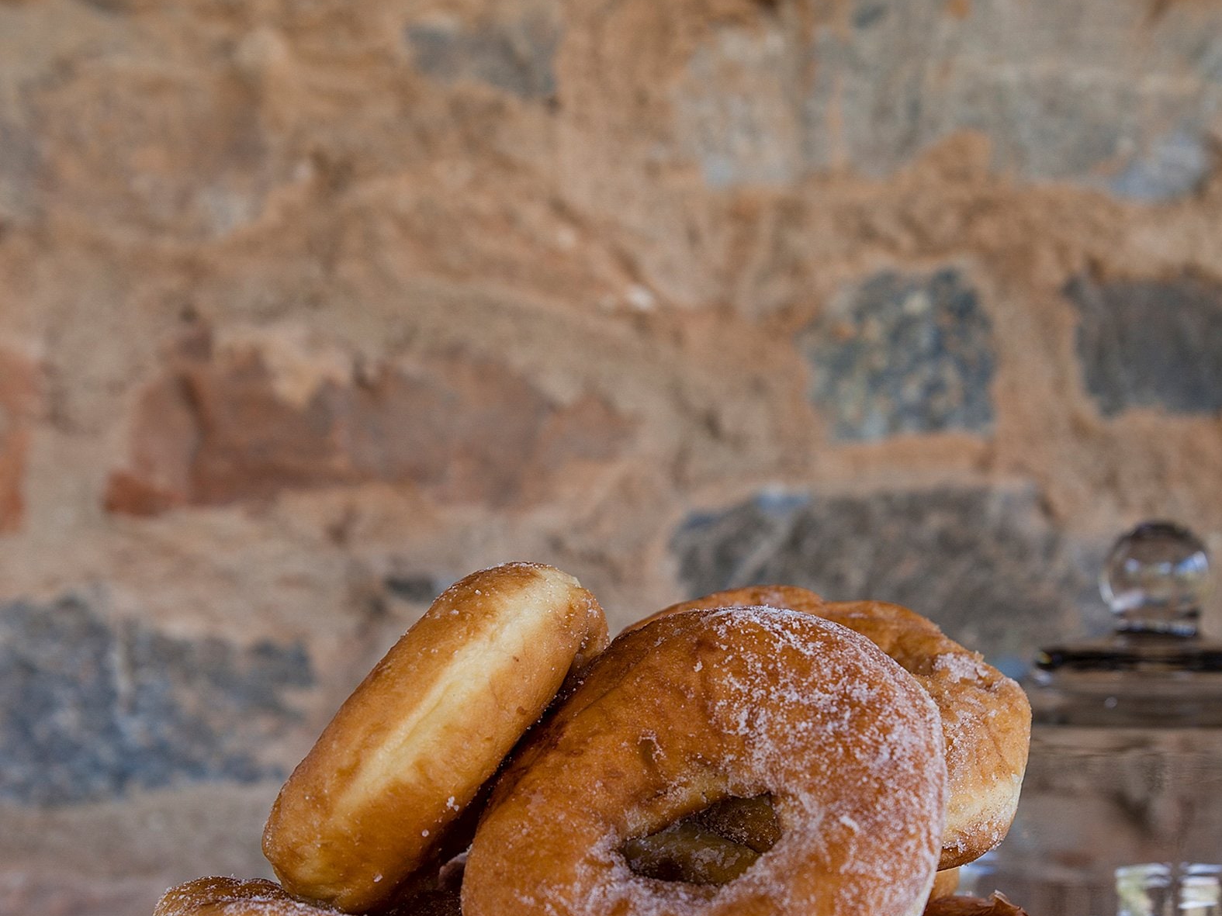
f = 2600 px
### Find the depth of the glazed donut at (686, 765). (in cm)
Roughly 58.9 cm

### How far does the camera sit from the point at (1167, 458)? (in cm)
Roughly 103.0 cm

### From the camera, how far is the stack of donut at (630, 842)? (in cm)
Roughly 59.6 cm

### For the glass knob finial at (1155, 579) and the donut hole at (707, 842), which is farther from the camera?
The glass knob finial

